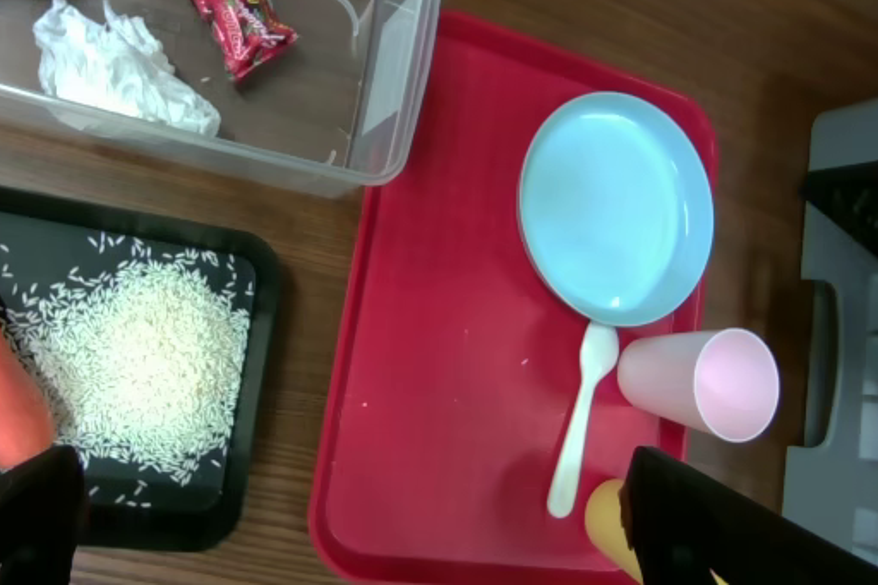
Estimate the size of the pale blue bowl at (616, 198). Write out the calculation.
Actual size ≈ 18.6 cm
Opposite edges: (615, 93), (615, 325)
Apparent size = 325 - 93 = 232 px
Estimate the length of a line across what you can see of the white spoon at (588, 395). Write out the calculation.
Actual size ≈ 15.0 cm
Opposite edges: (558, 517), (606, 326)
Apparent size = sqrt((606 - 558)^2 + (517 - 326)^2) = 197 px
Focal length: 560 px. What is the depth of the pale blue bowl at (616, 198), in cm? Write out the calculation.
Distance from the camera = focal length * actual size / apparent size = 560 * 18.6 / 232 = 44.9 cm
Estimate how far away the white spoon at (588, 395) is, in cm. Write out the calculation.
Distance from the camera = focal length * actual size / apparent size = 560 * 15.0 / 197 = 42.6 cm
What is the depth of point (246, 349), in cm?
36.3
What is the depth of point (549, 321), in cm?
43.0
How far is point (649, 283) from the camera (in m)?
0.45
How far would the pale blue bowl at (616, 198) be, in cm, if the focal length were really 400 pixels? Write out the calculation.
Distance from the camera = focal length * actual size / apparent size = 400 * 18.6 / 232 = 32.1 cm
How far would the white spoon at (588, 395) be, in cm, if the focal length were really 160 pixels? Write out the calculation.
Distance from the camera = focal length * actual size / apparent size = 160 * 15.0 / 197 = 12.2 cm
